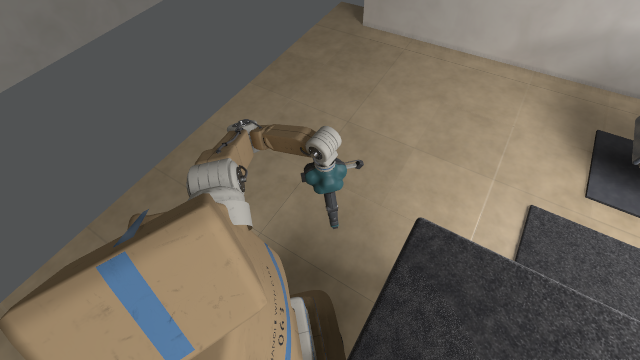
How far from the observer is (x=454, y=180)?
2125mm

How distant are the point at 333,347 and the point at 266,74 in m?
2.487

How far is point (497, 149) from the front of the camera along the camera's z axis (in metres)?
2.261

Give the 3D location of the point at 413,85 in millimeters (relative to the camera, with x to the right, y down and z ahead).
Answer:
(869, -878, 2731)

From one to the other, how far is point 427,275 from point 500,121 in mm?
1981

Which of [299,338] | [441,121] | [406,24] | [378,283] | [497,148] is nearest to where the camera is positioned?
[299,338]

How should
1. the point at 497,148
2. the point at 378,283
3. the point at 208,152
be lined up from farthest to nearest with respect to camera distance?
the point at 497,148 > the point at 378,283 > the point at 208,152

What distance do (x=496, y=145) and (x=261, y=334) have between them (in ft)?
7.798

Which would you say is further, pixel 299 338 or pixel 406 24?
pixel 406 24

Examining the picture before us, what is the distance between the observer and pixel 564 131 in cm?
232.5

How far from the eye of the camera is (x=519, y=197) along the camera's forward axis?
2020 mm

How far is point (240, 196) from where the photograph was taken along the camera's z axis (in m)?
0.602

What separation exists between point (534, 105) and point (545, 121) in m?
0.191

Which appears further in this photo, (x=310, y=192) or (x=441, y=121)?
(x=441, y=121)

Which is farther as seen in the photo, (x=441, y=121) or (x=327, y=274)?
(x=441, y=121)

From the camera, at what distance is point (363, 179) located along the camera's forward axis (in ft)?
7.129

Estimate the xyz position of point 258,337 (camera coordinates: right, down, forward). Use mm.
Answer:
(-101, 257, 480)

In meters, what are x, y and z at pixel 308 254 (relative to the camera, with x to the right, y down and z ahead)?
(-0.073, 0.475, 1.874)

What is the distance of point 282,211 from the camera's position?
6.755 ft

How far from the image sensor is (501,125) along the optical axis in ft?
7.861

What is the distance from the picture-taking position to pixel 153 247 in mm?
257

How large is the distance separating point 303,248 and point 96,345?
1682 mm

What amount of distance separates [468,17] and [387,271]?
8.085ft
